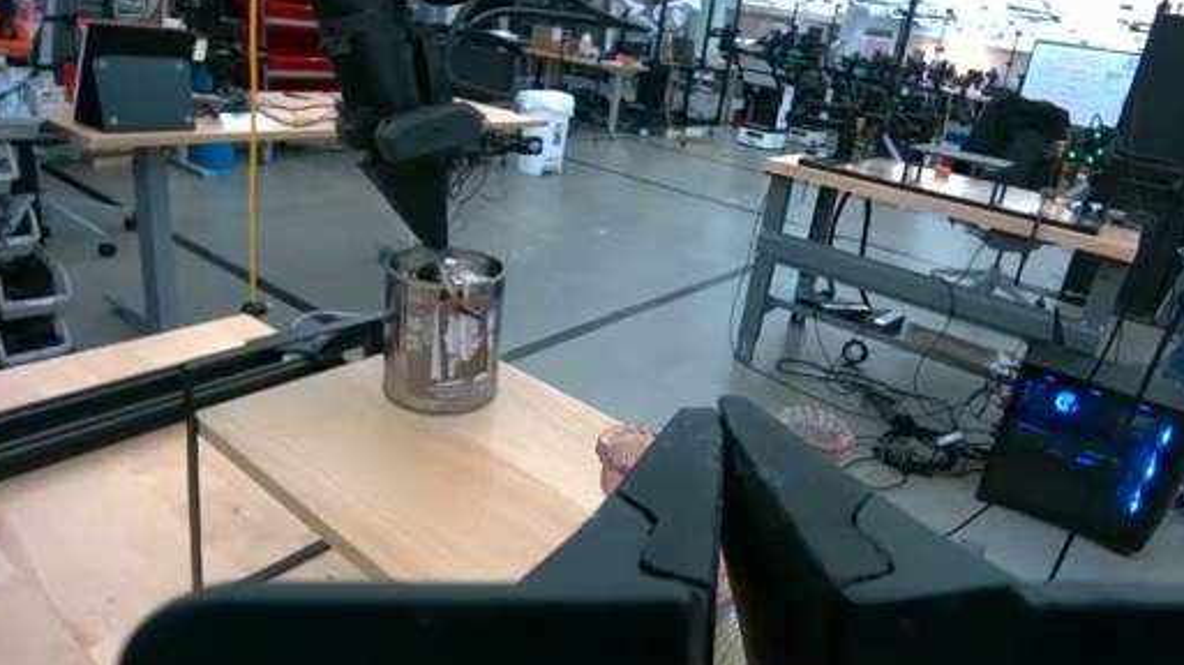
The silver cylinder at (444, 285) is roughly 7.1 cm across.
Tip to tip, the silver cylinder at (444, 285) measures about 10.4 cm.
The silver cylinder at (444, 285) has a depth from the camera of 45.8 cm.
